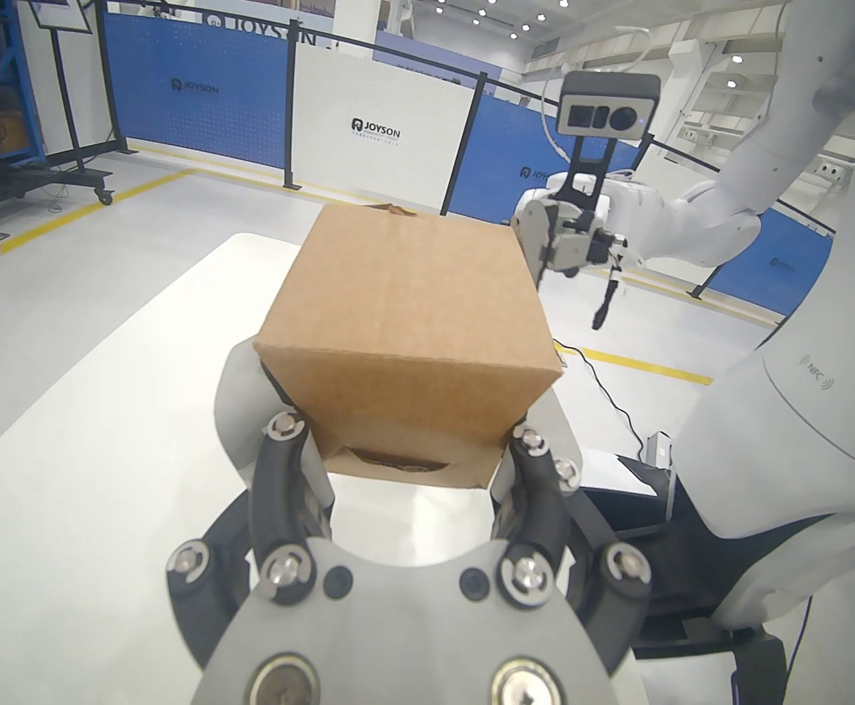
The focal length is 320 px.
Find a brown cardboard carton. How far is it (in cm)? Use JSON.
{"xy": [405, 331], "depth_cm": 8.4}
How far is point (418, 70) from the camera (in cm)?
234.2
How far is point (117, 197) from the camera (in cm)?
196.9
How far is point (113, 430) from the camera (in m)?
0.292
